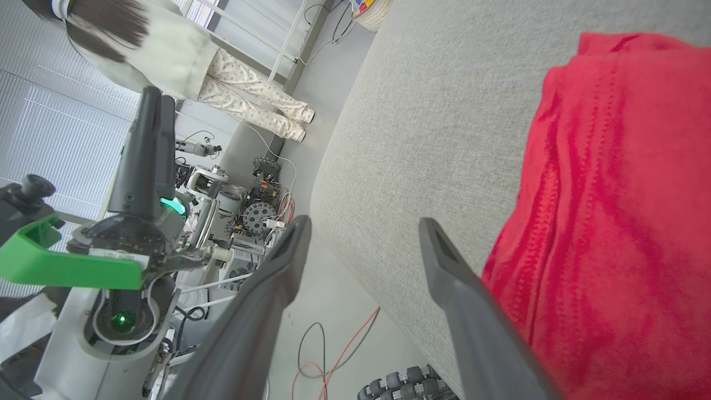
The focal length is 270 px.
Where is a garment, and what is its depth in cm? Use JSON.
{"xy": [230, 75], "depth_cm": 177.1}
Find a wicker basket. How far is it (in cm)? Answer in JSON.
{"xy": [371, 17], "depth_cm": 140.5}
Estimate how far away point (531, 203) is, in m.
0.13
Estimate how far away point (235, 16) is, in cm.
253.3
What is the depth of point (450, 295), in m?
0.08
